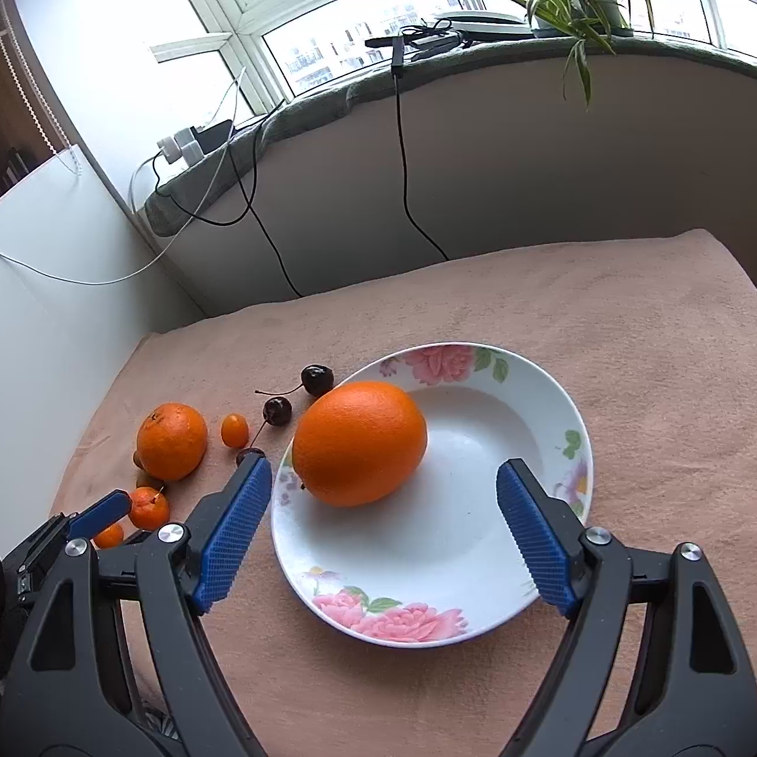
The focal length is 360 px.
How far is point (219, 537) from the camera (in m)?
0.073
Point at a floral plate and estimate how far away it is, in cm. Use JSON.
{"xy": [424, 566], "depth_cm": 16.9}
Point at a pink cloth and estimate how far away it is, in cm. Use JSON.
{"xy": [676, 366], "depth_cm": 18.0}
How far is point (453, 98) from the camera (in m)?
0.315
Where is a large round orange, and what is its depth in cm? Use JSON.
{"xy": [360, 440], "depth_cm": 17.1}
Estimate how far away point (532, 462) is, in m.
0.175
